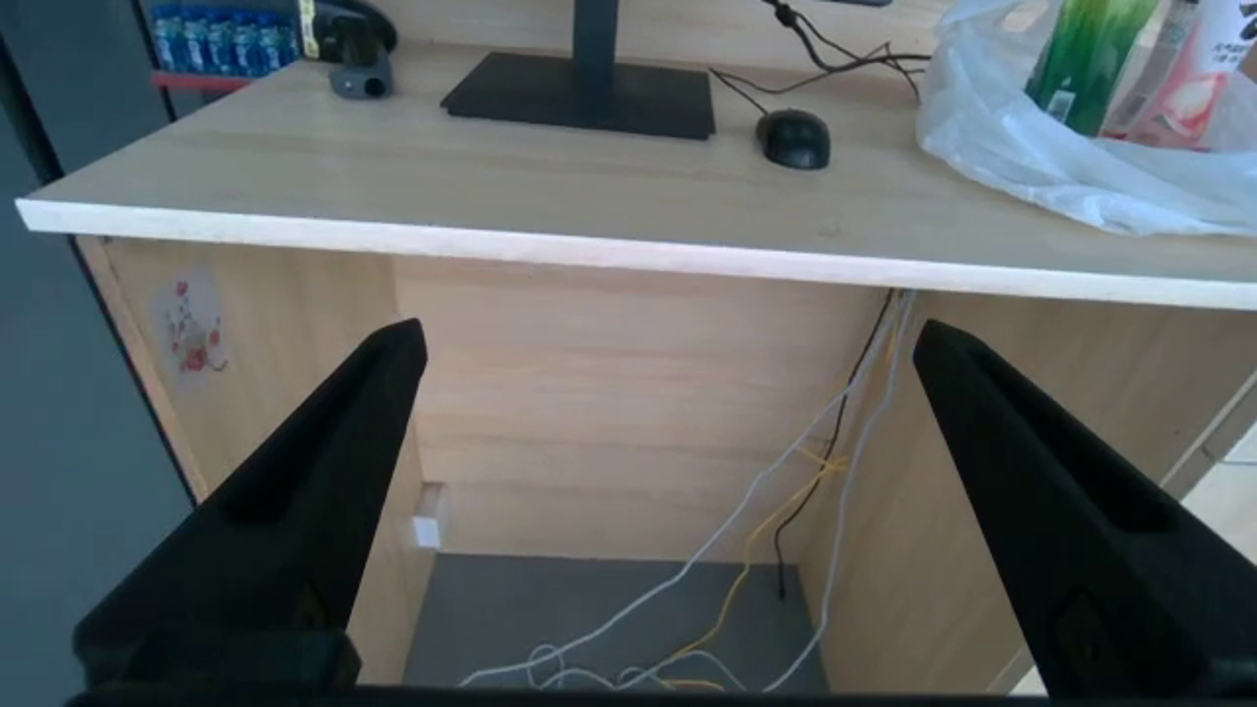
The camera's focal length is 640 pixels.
| the mouse depth from viewpoint | 46.7 cm. |
| estimated width of the mouse | 5.1 cm. |
| nearest to cam (the monitor stand|the bag) | The bag. |
| Distance (the bag seen at (1128, 187), the mouse seen at (792, 134)) | 21.7 cm. |
